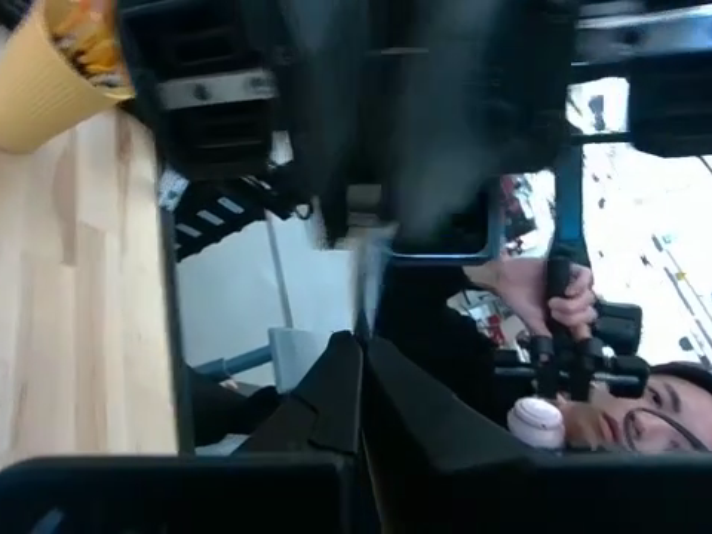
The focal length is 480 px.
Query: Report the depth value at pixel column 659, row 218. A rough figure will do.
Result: It's 355 centimeters away.
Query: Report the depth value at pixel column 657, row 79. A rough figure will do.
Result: It's 13 centimeters away.
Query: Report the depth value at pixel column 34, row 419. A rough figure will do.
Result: It's 29 centimeters away.
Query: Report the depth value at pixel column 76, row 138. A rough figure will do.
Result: It's 43 centimeters away.
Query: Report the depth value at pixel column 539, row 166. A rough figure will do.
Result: It's 13 centimeters away.
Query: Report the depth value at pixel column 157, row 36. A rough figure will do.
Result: It's 14 centimeters away.
